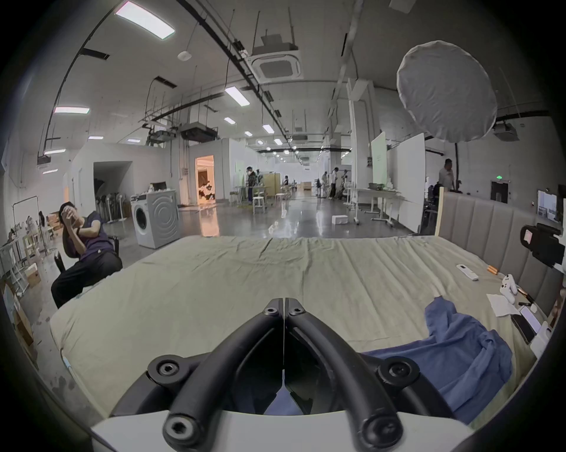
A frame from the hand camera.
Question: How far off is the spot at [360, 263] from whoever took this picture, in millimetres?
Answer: ~701 mm

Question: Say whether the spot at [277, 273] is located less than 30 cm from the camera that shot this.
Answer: no

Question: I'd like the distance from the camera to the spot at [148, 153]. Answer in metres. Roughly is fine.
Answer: ~5.11 m

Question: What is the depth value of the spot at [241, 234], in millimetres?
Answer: ~2943 mm

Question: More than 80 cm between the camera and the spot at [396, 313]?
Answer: no

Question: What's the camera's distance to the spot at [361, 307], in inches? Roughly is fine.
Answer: ~17 in

